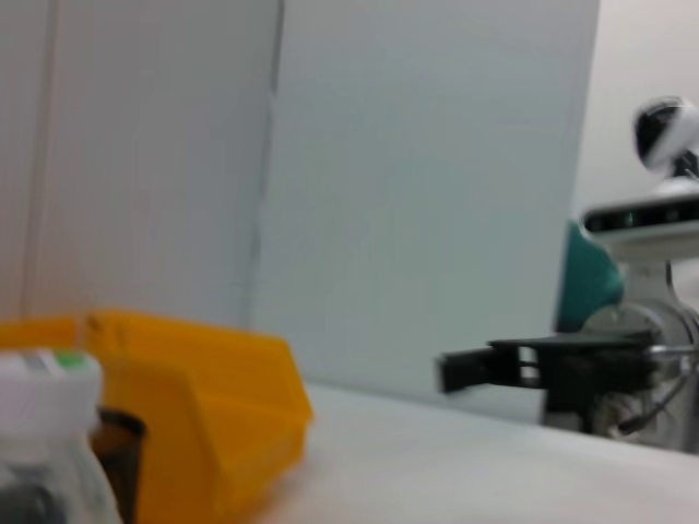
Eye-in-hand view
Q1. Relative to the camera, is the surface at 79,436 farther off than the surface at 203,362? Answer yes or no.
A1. no

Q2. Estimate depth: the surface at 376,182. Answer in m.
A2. 0.852 m

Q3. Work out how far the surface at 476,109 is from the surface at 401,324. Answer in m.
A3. 0.283 m

